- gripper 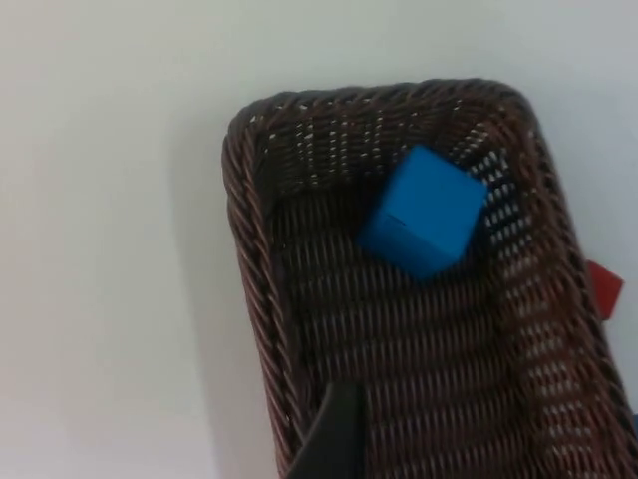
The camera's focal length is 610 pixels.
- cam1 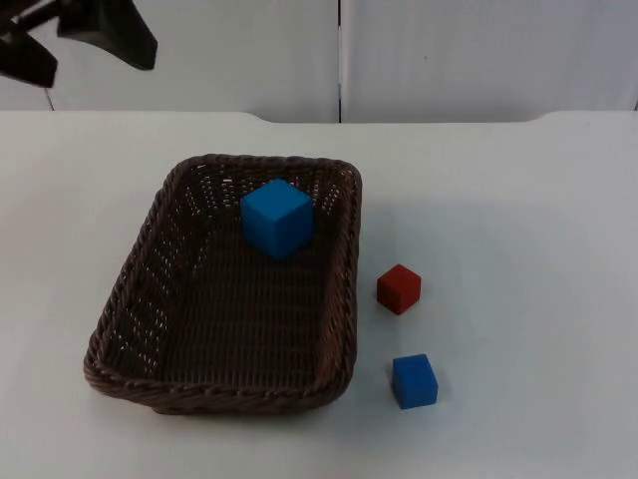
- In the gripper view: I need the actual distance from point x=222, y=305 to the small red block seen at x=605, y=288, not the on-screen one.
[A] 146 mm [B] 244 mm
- [B]
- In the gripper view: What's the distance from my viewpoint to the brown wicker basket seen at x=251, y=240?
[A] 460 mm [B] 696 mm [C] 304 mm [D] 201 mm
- [C]
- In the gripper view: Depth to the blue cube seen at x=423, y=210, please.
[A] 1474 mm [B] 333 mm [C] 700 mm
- [B]
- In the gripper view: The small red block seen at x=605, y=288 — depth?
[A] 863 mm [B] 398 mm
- [B]
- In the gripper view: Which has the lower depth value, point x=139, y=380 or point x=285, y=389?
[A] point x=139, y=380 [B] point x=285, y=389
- [B]
